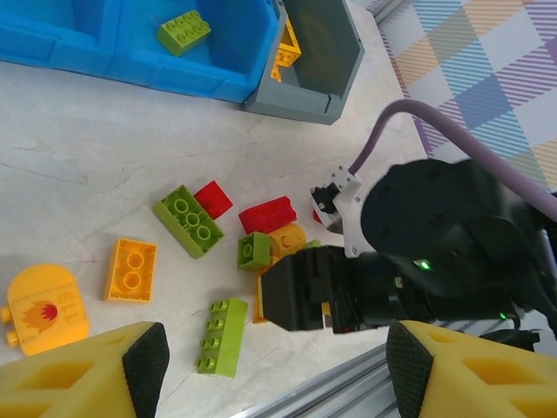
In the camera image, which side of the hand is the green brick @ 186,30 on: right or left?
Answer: left
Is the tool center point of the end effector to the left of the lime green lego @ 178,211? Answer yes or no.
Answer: No.
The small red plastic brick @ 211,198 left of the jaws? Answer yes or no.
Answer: Yes.
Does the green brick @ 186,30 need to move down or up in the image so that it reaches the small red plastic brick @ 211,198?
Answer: down
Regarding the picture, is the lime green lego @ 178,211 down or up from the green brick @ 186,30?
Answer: down
